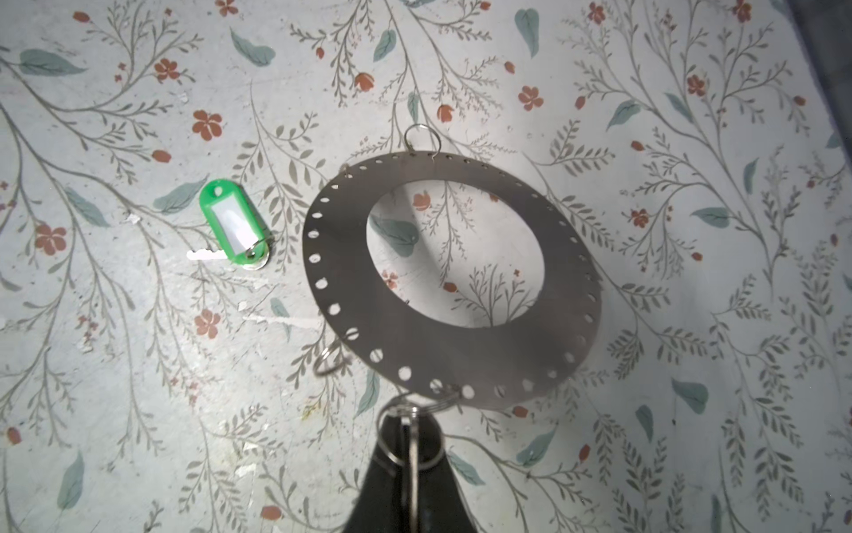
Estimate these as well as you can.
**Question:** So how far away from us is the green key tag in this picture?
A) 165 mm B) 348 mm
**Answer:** A

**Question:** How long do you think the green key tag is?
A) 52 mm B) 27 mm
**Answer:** A

